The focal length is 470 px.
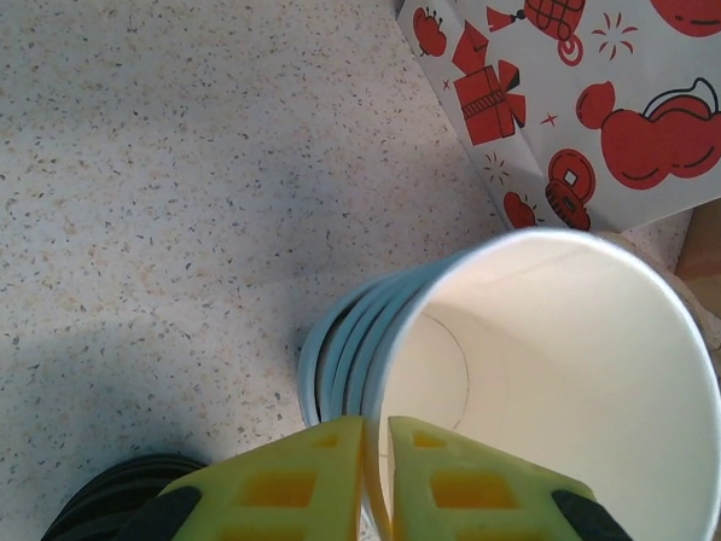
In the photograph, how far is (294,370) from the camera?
0.280 metres

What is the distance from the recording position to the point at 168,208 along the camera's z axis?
0.914 feet

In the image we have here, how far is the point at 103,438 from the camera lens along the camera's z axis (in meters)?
0.246

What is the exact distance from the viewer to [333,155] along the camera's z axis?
315 mm

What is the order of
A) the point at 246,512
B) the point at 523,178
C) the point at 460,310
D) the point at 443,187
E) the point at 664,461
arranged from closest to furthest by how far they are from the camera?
the point at 246,512 < the point at 664,461 < the point at 460,310 < the point at 523,178 < the point at 443,187

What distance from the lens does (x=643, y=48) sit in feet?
0.663

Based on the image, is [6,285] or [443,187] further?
[443,187]

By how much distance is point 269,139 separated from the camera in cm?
30.5

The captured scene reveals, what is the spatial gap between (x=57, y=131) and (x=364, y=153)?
18.4 cm

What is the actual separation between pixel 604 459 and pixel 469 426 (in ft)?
0.205

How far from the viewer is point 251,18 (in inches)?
12.52

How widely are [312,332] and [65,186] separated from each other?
162 millimetres

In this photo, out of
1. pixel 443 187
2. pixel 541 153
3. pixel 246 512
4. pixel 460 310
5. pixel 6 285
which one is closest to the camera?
pixel 246 512

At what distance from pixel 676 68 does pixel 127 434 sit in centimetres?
31.5

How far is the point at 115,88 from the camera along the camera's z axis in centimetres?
28.4

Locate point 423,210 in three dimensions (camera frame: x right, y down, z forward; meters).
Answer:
(0.044, -0.041, 0.325)

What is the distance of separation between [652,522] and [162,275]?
0.819 feet

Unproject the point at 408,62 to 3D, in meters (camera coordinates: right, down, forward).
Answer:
(0.036, -0.155, 0.346)

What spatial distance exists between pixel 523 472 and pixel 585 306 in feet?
0.223

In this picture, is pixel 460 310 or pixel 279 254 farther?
pixel 279 254

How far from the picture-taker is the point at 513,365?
6.44 inches

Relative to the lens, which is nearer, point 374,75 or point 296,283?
point 296,283

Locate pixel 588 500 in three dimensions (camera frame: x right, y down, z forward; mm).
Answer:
(30, 30, 61)
